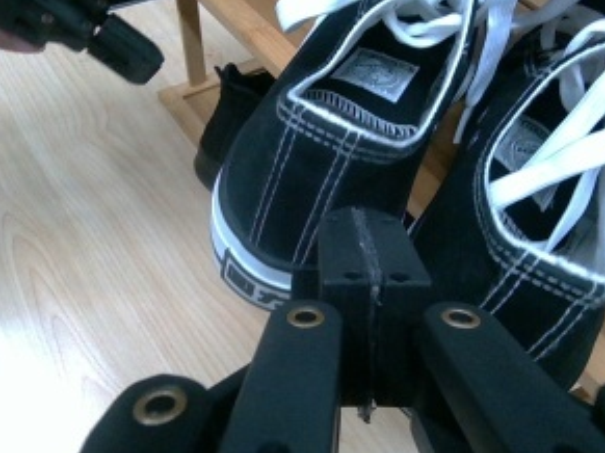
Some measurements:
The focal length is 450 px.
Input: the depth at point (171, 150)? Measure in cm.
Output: 46.5cm
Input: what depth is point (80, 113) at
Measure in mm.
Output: 480mm
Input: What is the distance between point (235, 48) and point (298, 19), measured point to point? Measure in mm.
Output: 439mm
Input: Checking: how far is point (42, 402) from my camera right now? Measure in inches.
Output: 12.7in
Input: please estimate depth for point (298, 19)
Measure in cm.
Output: 15.8cm
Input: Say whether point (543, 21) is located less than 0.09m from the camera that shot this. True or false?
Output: false
